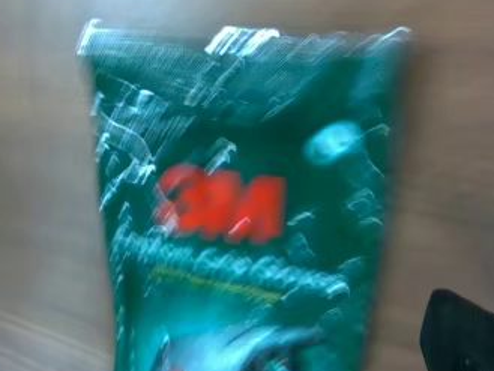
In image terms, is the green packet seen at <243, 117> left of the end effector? No
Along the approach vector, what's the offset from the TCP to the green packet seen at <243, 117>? The green packet seen at <243, 117>: 5.0 in.
